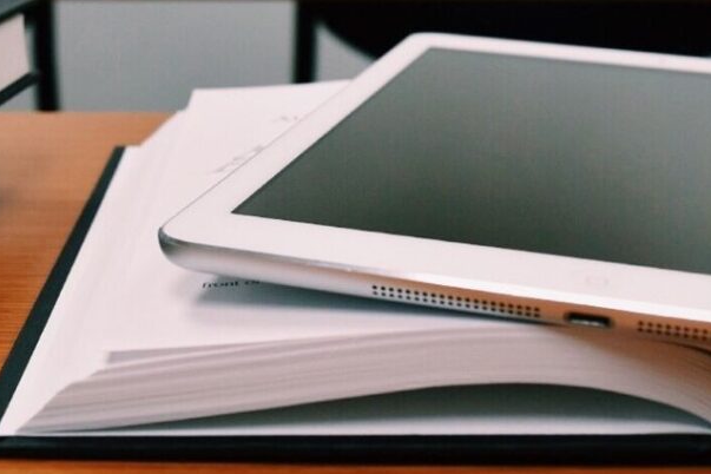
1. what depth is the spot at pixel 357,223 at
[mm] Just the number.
407
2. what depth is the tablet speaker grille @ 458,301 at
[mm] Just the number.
387
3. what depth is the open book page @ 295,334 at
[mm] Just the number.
386
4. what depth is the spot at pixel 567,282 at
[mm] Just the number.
383
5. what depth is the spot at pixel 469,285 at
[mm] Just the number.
384
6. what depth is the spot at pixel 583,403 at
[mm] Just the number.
405
